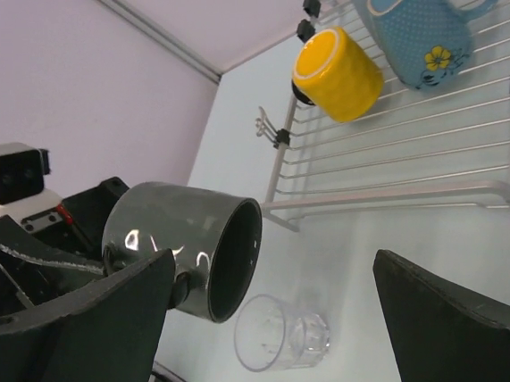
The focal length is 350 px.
[request] Seen through the back of a slide of this image, which side holds the dish rack at (406, 192), right or left?
[reply] Left
[request] Which side of the photo is the blue handled mug at (420, 41) on, right or left?
[reply] Right
[request] If the hand sits mid-frame, which side of it, left or right, has more room to spare because of the dish rack at (406, 192)?
[reply] Left
